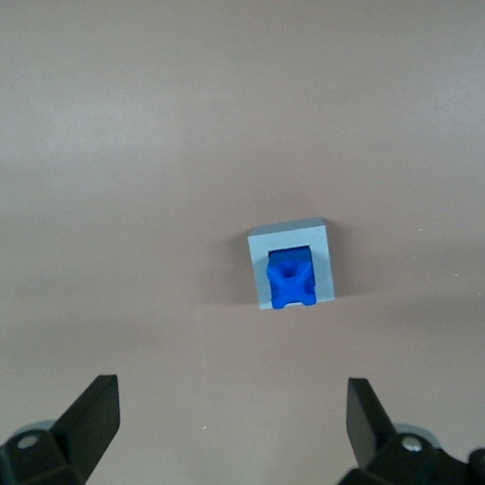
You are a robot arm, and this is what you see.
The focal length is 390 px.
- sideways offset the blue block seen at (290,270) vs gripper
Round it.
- From here, 0.04 m right.
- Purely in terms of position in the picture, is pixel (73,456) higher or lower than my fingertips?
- In the picture, pixel (73,456) appears lower than the fingertips.
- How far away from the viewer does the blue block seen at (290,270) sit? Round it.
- Approximately 0.41 m.
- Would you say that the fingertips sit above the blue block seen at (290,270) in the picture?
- No.
